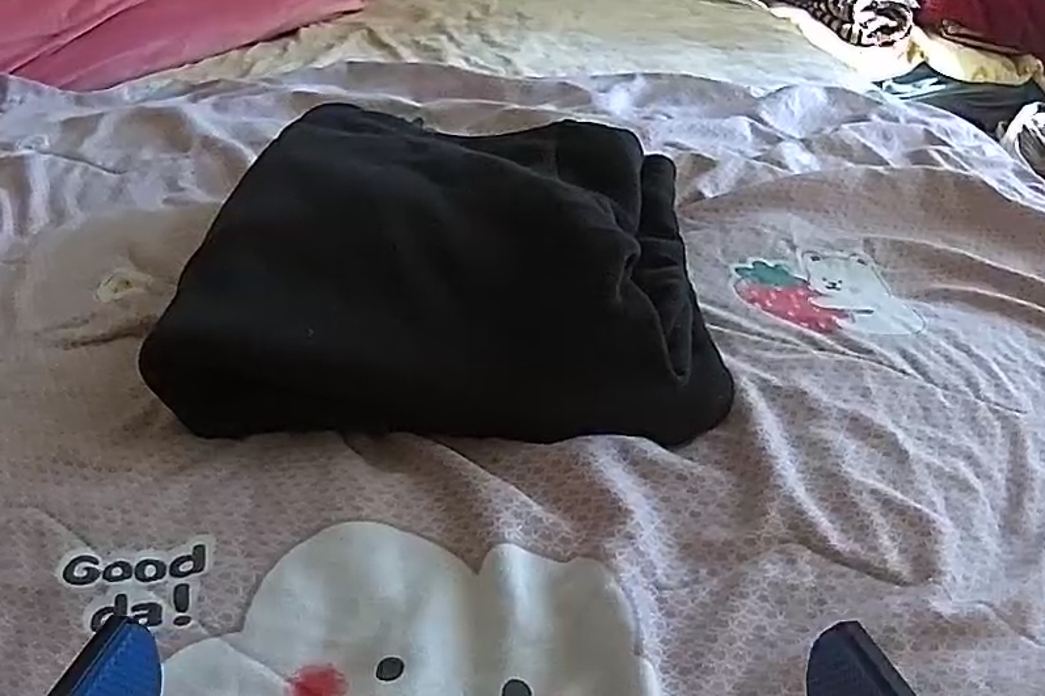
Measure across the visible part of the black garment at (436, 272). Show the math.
Physical size ≈ 18.3 cm
Endpoints: (185, 269), (689, 277)
Size in the image = √((689 − 185)² + (277 − 269)²) = 504 px
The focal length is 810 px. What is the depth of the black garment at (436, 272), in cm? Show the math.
Depth = focal length × physical size / size in the image = 810 × 18.3 / 504 = 29.4 cm
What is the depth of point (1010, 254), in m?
0.397
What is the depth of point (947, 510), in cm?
23.2
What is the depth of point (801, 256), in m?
0.392
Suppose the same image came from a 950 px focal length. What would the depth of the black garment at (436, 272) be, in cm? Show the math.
Depth = focal length × physical size / size in the image = 950 × 18.3 / 504 = 34.5 cm
